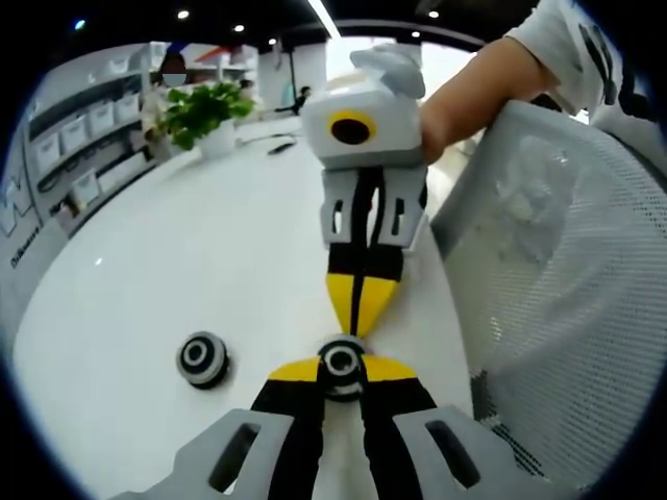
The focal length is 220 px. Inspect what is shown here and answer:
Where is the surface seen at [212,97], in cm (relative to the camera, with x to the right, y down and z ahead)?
(-40.5, -50.7, 48.6)

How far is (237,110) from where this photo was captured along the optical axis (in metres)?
0.57

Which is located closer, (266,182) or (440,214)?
(440,214)

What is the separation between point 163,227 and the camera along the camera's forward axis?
29.8cm

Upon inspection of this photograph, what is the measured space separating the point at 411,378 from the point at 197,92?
2.825 feet

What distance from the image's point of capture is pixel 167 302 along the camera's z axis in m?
0.18

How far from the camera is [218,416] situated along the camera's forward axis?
0.10 m

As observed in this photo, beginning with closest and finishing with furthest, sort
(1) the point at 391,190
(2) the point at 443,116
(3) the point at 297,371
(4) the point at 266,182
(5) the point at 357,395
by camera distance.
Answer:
(3) the point at 297,371, (5) the point at 357,395, (1) the point at 391,190, (2) the point at 443,116, (4) the point at 266,182

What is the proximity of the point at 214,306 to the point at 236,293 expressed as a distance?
25 mm

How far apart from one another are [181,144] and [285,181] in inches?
20.11

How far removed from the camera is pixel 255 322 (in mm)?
165

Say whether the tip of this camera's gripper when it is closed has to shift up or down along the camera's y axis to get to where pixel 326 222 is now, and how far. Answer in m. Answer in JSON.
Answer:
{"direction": "up", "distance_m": 0.083}

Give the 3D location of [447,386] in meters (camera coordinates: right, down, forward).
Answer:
(0.074, 0.089, 0.118)

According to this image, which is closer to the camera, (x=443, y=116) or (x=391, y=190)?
(x=391, y=190)

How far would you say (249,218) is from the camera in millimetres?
289

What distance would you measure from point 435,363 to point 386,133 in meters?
0.15

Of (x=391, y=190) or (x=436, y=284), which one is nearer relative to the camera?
(x=391, y=190)

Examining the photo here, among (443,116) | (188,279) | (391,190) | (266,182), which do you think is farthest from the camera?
(266,182)

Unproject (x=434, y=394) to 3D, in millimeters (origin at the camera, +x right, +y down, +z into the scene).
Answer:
(63, 91, 116)

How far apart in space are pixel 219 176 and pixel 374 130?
0.48 metres

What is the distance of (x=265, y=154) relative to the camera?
0.56 meters

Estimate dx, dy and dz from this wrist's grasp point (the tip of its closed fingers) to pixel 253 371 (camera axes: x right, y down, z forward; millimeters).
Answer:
(-64, 23, 18)

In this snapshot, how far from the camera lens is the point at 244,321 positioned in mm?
166

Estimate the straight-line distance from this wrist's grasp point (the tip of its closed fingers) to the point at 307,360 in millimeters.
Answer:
23

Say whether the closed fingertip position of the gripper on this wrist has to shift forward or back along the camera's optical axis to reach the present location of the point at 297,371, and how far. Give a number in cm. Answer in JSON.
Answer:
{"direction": "back", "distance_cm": 2.4}

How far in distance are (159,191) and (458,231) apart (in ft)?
2.37

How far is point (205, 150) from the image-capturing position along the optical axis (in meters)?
0.60
